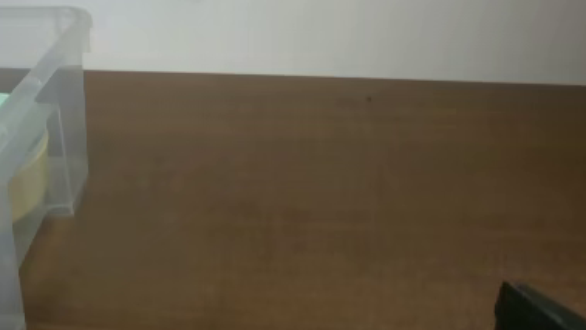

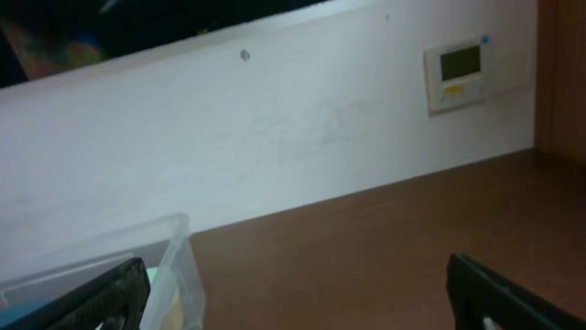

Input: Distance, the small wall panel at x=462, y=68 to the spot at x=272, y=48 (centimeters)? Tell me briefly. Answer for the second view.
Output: Roughly 37.7 cm in a straight line.
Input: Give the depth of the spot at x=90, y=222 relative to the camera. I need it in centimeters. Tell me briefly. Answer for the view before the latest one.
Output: Close to 36.3 cm.
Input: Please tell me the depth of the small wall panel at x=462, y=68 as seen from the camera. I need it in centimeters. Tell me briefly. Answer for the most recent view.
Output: Roughly 58.3 cm.
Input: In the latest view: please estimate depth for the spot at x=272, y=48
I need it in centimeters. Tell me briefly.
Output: Approximately 56.4 cm.
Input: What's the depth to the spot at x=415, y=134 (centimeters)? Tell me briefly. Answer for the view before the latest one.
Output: Roughly 50.8 cm from the viewpoint.
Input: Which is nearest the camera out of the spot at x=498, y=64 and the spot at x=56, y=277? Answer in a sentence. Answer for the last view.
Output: That's the spot at x=56, y=277.
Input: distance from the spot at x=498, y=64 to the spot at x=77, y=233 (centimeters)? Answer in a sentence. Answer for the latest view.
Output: I get 95.5 cm.
